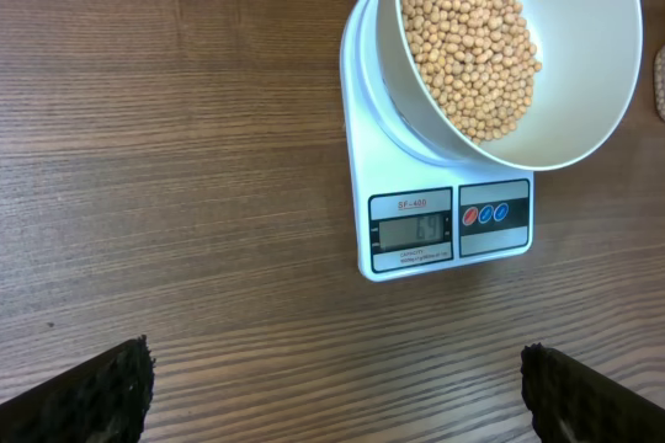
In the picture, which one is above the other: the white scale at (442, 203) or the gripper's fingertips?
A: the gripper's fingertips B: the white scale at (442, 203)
B
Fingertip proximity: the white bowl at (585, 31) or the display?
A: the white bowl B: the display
B
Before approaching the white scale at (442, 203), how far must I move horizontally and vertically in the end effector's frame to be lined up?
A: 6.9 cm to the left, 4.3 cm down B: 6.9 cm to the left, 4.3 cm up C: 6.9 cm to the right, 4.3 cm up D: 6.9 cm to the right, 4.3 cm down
D
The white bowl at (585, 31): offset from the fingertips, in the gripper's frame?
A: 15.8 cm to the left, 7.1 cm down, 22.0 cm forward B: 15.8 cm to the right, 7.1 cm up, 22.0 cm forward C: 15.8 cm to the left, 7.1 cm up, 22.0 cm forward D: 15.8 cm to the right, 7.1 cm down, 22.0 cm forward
B
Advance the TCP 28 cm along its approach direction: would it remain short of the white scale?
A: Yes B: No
B
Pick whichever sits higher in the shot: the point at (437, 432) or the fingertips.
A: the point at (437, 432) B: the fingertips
B
